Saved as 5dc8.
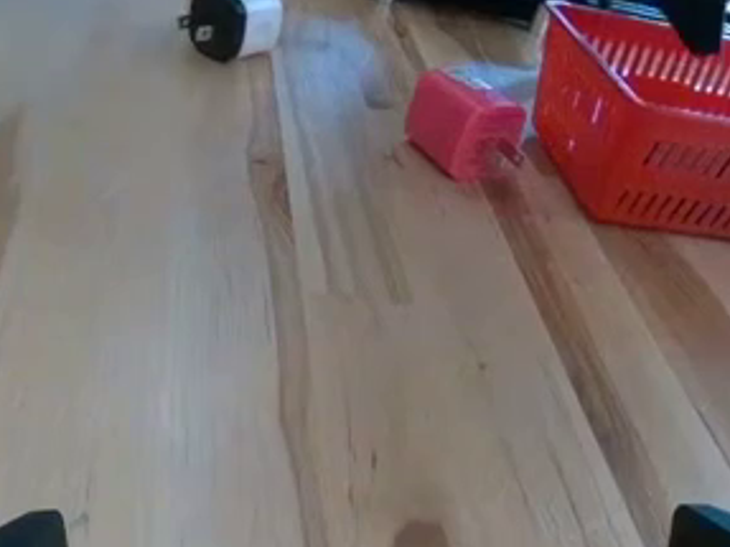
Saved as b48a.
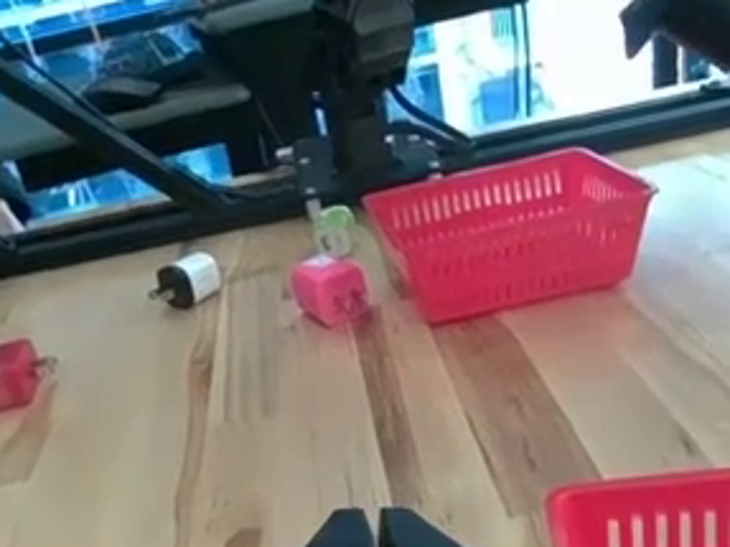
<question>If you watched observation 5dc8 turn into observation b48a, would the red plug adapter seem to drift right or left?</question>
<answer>left</answer>
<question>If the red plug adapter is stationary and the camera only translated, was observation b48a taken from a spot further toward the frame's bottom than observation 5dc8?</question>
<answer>no</answer>
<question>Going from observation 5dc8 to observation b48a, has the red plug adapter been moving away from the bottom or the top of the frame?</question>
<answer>the top</answer>
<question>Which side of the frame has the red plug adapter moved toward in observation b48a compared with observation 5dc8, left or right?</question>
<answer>left</answer>
